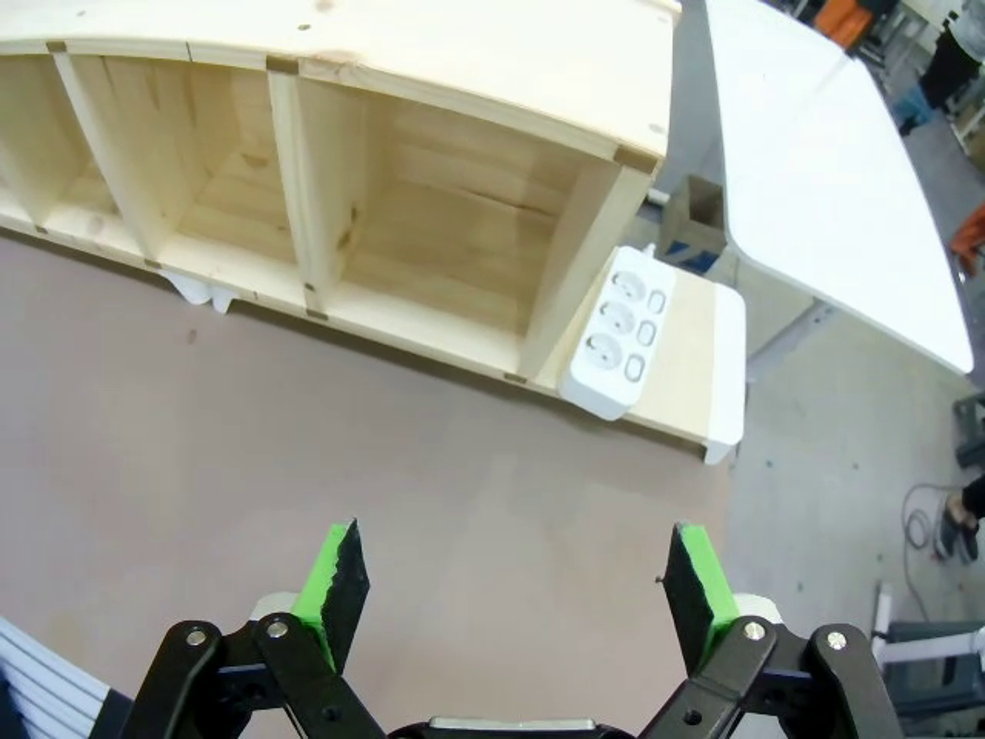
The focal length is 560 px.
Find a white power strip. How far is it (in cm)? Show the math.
Location: (604, 381)
Edge pixels: (589, 316), (656, 344)
Span in the image = √((656 - 589)² + (344 - 316)²) = 73 px
Actual span ≈ 6.9 cm
Distance = focal length × actual span / span in the image = 560 × 6.9 / 73 = 52.9 cm
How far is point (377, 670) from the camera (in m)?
0.432
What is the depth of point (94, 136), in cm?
32.3
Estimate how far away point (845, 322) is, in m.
2.026
